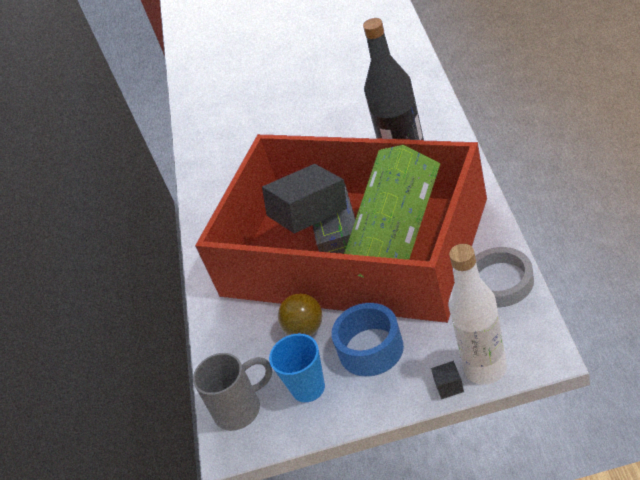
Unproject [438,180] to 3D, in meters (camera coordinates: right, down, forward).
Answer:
(0.191, -0.096, 1.545)

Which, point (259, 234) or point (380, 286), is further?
point (259, 234)

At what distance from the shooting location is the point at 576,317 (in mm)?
2505

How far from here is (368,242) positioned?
1.390 meters

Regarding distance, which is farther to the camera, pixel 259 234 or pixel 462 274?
pixel 259 234

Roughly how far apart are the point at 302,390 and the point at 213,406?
0.407ft

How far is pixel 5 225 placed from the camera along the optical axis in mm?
1652

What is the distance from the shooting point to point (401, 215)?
1.409 meters

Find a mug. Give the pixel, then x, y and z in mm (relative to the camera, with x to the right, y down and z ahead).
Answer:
(236, 398), at (-114, 216, 1310)

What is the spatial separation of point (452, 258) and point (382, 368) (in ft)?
0.844

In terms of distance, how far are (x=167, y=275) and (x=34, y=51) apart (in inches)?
34.19

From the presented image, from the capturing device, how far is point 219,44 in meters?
2.085

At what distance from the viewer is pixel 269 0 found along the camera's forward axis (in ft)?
7.101

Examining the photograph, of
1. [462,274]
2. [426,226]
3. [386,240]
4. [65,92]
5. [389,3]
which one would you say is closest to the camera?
[462,274]

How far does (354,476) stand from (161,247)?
0.927 metres

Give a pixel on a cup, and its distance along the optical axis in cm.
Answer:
[295, 360], 136.6 cm

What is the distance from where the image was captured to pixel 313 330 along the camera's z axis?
4.624 ft

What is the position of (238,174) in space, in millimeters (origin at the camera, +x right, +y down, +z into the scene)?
(-132, -106, 1558)

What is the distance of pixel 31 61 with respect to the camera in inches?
82.28
